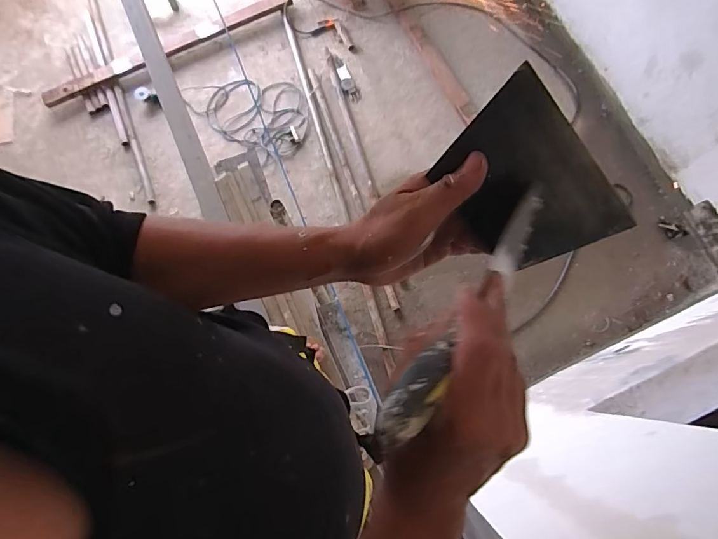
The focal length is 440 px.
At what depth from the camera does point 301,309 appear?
4.912 ft

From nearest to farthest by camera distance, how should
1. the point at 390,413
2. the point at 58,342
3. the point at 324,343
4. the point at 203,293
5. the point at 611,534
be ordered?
the point at 58,342, the point at 390,413, the point at 203,293, the point at 611,534, the point at 324,343

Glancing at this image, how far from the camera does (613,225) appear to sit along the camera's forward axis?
33.8cm

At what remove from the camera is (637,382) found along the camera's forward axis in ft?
5.207

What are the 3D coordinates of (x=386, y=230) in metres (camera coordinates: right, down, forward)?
(0.020, -0.028, 0.322)

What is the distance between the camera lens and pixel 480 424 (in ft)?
0.801

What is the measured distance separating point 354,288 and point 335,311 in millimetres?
934

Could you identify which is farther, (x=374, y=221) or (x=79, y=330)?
(x=374, y=221)

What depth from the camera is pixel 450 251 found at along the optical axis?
0.385 m

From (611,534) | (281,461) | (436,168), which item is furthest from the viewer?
(611,534)

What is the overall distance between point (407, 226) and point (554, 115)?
0.123 meters

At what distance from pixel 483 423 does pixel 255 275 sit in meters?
0.210

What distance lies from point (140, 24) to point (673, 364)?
248.2 cm

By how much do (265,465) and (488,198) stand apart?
246mm

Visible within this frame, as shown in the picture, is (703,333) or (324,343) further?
(703,333)

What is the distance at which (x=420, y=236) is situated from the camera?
1.059 feet

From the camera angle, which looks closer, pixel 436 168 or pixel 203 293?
pixel 436 168

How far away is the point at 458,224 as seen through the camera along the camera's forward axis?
360mm

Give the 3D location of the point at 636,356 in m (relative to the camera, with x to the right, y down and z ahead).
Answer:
(1.232, 0.388, 1.962)

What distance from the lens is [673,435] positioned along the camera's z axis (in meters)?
1.023

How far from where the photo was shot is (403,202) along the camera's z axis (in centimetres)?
32.3

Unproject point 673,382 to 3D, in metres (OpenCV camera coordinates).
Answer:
(1.103, 0.395, 1.547)

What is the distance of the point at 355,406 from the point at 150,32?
199.9cm
